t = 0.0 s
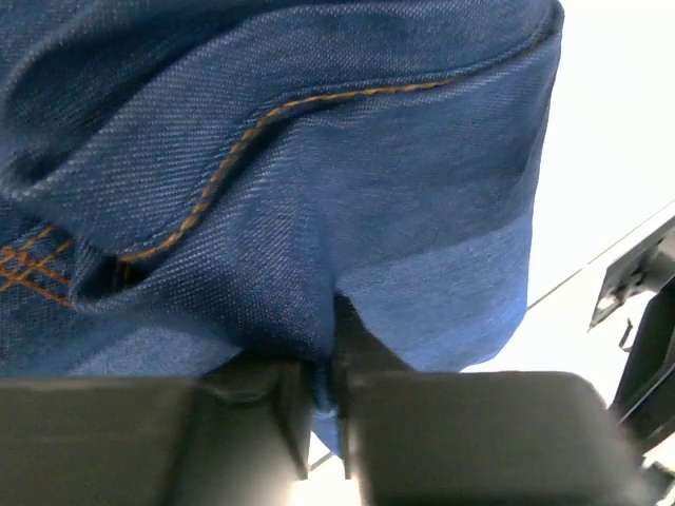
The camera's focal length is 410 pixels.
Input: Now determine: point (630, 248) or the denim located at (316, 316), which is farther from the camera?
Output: point (630, 248)
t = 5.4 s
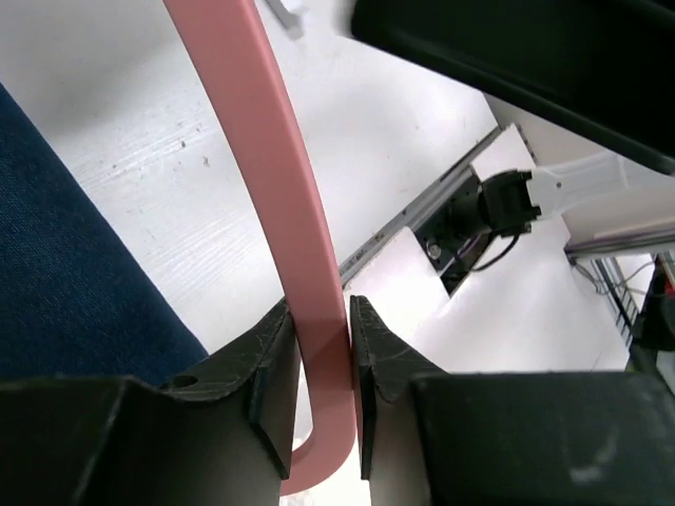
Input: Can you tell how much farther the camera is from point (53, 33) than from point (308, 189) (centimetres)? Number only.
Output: 26.2
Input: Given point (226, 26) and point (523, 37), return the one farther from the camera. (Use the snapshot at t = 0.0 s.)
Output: point (523, 37)
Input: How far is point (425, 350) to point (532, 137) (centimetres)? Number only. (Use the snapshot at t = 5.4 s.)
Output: 50.2
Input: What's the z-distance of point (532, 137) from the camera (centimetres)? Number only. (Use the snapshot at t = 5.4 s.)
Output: 80.2
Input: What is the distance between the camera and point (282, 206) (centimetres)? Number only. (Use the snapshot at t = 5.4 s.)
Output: 10.5
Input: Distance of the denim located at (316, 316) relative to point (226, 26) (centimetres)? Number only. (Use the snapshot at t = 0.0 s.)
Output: 7.6
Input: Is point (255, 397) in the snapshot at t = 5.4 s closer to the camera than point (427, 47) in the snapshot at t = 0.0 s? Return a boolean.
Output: True
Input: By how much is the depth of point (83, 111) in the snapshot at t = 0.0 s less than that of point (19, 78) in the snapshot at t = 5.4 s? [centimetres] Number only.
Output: 24.9
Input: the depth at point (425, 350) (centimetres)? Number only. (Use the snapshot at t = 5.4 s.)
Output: 57.3
